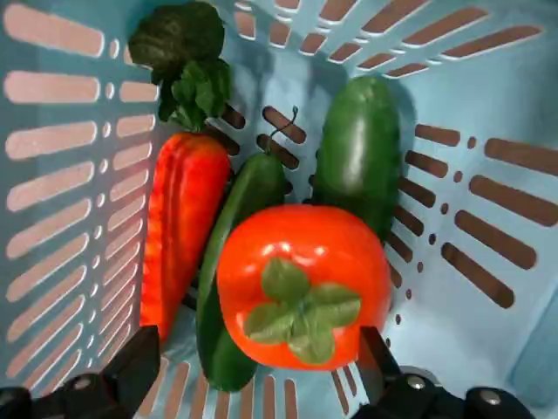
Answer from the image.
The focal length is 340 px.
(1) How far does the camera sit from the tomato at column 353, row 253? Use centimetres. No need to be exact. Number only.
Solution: 16
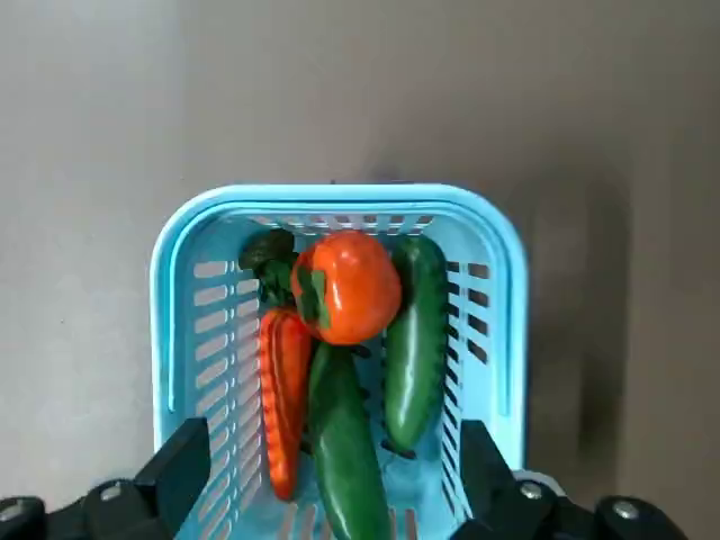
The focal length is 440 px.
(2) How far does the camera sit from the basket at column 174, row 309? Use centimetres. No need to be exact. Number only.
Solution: 24
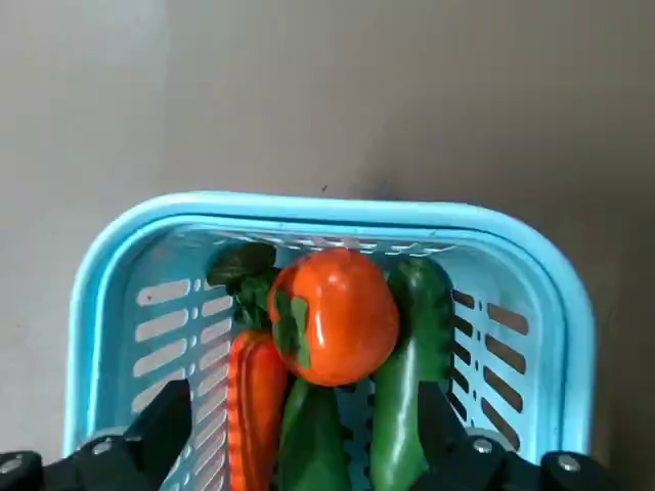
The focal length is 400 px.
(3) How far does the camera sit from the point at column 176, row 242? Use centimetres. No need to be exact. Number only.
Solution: 19
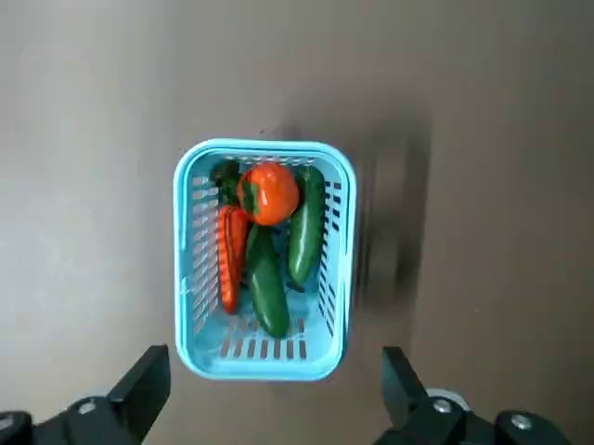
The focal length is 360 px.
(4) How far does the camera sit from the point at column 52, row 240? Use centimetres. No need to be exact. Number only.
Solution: 54
